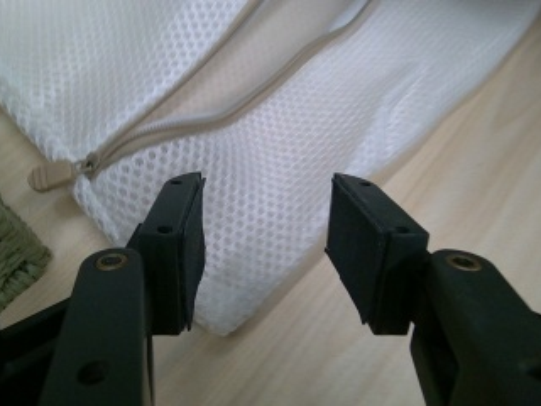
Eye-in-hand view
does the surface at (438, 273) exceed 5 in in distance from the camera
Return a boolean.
false
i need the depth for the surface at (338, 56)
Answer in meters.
0.182 m
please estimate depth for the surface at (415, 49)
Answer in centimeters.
18.9 cm
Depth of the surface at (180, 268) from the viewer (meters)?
0.073 m
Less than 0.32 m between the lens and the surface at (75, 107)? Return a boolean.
true
